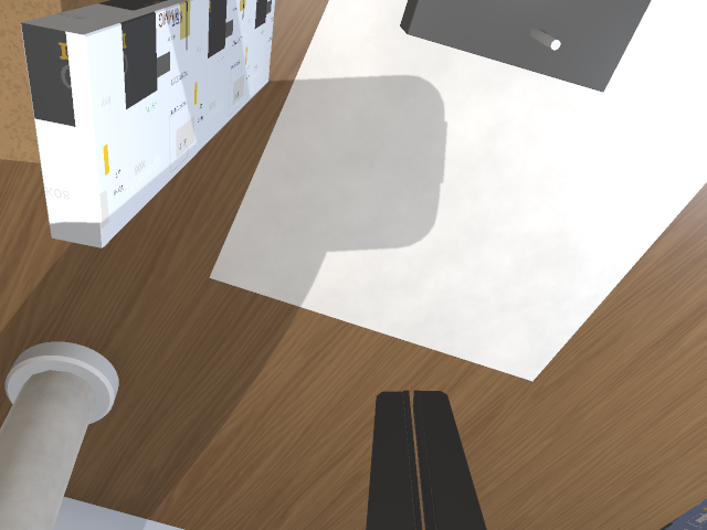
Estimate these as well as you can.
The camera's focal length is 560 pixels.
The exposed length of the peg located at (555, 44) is 3 centimeters.
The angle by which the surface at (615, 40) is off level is 0°.
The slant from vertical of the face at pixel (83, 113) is 77°.
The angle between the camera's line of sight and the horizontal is 56°.
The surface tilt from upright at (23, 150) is 90°.
